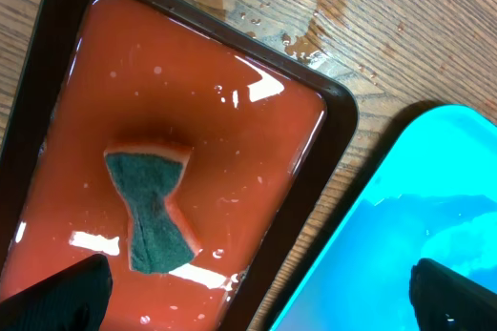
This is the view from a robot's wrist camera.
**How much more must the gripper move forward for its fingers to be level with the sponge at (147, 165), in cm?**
Along where the gripper points, the separation between its tips and the sponge at (147, 165) is 10.1 cm.

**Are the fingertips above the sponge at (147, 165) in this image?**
No.

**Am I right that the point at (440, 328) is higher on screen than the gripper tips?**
No.

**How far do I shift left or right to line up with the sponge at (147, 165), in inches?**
To line the gripper up with the sponge at (147, 165), it needs to move 2.8 in left.

